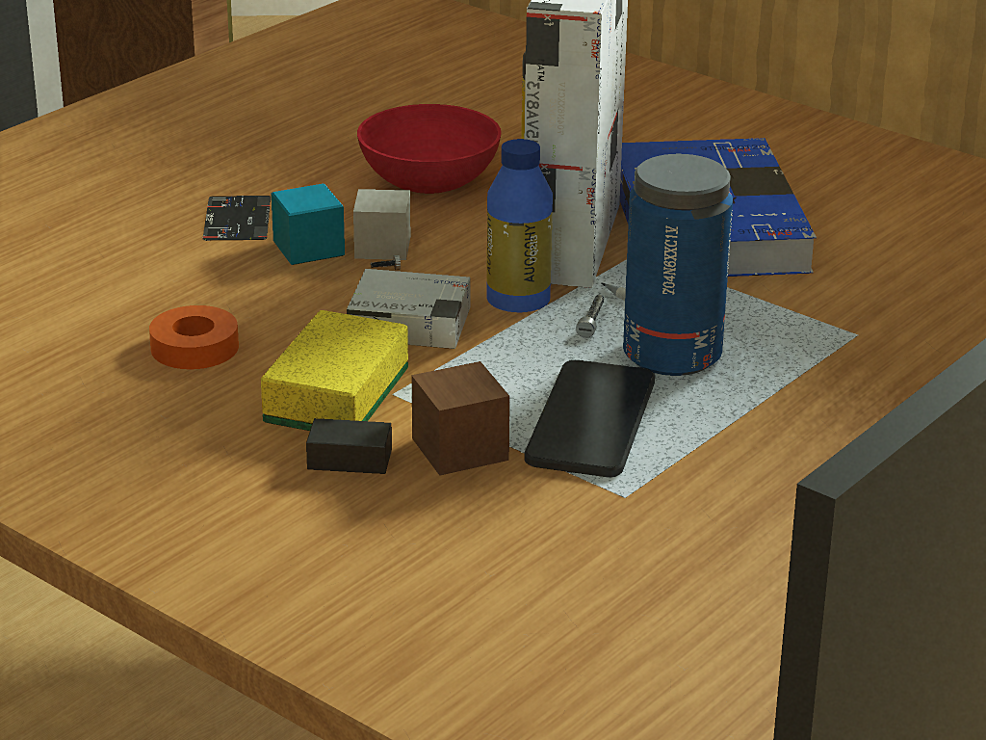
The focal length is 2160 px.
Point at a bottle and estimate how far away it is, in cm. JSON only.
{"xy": [519, 231], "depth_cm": 168.1}
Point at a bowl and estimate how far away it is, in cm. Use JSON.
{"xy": [428, 143], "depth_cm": 196.3}
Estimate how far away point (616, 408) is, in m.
1.57
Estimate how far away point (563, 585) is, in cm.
139.5
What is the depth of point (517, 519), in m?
1.46
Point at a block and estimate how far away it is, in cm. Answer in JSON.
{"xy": [307, 224], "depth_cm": 177.1}
